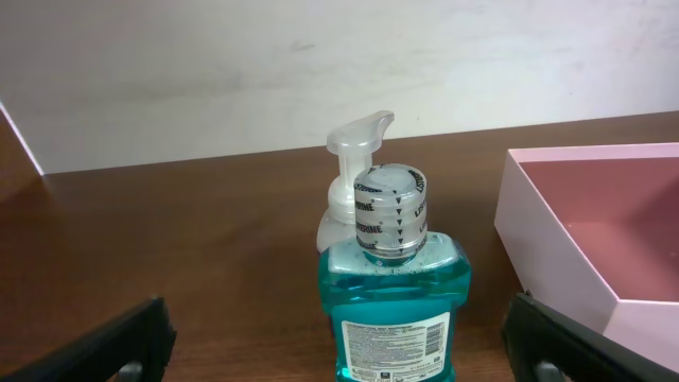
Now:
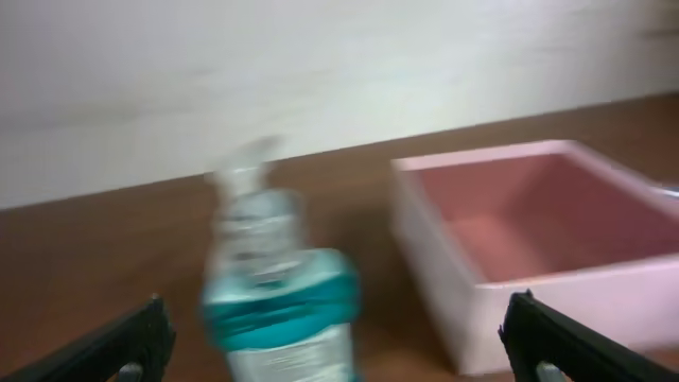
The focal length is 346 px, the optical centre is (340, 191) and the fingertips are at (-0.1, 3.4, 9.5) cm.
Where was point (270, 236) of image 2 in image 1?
[401, 212]
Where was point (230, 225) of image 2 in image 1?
[362, 195]
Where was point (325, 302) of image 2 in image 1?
[442, 288]
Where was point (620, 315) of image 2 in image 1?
out of view
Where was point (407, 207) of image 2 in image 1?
[525, 202]
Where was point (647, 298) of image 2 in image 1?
out of view
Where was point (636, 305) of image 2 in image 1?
out of view
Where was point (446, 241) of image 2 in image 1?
[576, 244]
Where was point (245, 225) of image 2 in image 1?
[378, 196]
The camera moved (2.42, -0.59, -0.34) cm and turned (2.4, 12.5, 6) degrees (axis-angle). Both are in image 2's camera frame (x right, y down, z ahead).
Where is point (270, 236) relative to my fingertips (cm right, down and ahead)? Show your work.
Same point in image 1: (401, 212)
Lens distortion: small
With the camera's turn undone = (401, 212) rotated by (-2.4, -12.5, -6) degrees = (328, 224)
Parallax in x = 328 - 270 = 58 px
Pixels from centre = 328 - 340 = -12 px
Depth = (focal length · move right - pixels from centre · move ahead) / parallax = (346 · 2.42 - (-12) · (-0.34)) / 58 = (837.32 - 4.08) / 58 = 833.24 / 58 = 14.4 cm
Right of the camera = (x - centre x) · depth / focal length = (270 - 340) · 14.4 / 346 = -2.9 cm
Down from the camera = (y - centre y) · depth / focal length = (236 - 191) · 14.4 / 346 = 1.9 cm
From the fingertips = (right, down, depth) - fingertips = (-2.9, 1.9, 14.4) - (-0.1, 3.4, 9.5) = (-2.8, -1.5, 4.9) cm
If I closed now, would that point be between the fingertips? no
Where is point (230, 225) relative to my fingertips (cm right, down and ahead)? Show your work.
Same point in image 1: (362, 195)
Lens distortion: small
With the camera's turn undone = (362, 195) rotated by (-2.4, -12.5, -6) degrees = (287, 211)
Parallax in x = 287 - 230 = 57 px
Pixels from centre = 287 - 340 = -53 px
Depth = (focal length · move right - pixels from centre · move ahead) / parallax = (346 · 2.42 - (-53) · (-0.34)) / 57 = (837.32 - 18.02) / 57 = 819.3 / 57 = 14.4 cm
Right of the camera = (x - centre x) · depth / focal length = (230 - 340) · 14.4 / 346 = -4.6 cm
Down from the camera = (y - centre y) · depth / focal length = (225 - 191) · 14.4 / 346 = 1.4 cm
From the fingertips = (right, down, depth) - fingertips = (-4.6, 1.4, 14.4) - (-0.1, 3.4, 9.5) = (-4.5, -2.0, 4.9) cm
If I closed now, would that point be between the fingertips? no
